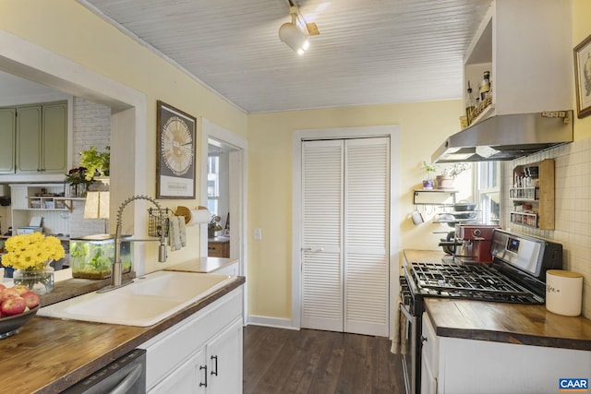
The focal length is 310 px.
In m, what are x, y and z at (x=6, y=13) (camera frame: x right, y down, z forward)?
(-1.15, -0.73, 1.24)

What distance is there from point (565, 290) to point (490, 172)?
167cm

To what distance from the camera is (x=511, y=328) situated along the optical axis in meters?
1.20

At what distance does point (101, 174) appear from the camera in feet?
9.59

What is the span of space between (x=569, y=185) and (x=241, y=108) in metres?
2.86

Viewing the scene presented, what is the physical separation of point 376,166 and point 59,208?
365 cm

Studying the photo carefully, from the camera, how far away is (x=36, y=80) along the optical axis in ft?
4.74

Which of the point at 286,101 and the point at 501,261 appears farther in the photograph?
the point at 286,101

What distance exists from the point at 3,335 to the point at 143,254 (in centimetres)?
90

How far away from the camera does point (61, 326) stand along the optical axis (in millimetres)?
1190

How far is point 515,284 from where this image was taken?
1.72m

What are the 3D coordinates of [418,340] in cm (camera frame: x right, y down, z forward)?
(68, 79, 171)

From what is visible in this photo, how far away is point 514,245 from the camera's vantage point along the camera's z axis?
5.80 ft

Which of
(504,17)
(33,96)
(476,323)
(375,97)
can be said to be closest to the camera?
(476,323)

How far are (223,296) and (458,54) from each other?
2239 mm

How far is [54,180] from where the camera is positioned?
3621 mm

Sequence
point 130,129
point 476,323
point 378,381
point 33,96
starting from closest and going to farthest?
point 476,323 → point 130,129 → point 378,381 → point 33,96

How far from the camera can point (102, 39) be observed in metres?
1.68

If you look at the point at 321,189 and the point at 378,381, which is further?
the point at 321,189

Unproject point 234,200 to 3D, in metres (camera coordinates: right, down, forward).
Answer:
(-0.70, 0.04, 3.54)

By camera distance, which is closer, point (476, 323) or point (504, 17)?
point (476, 323)

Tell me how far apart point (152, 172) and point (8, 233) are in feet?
10.8

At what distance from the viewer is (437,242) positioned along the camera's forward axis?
309 cm
